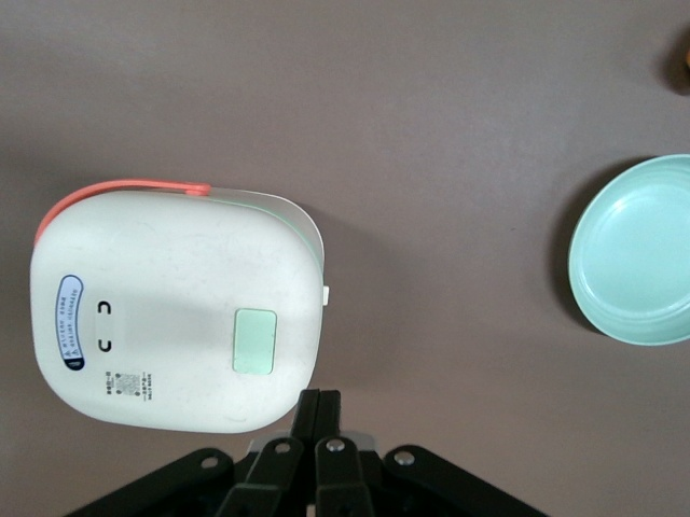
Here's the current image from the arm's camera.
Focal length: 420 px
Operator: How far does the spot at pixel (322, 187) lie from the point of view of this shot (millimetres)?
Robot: ~418 mm.
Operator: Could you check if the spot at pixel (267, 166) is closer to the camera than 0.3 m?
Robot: No.
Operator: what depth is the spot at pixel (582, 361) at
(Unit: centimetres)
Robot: ~46.6 cm.
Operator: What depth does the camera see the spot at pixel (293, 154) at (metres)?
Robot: ~0.411 m.
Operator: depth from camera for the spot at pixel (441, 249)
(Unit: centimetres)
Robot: ~43.5 cm.
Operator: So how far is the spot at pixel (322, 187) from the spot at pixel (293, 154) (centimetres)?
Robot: ~4.3 cm.
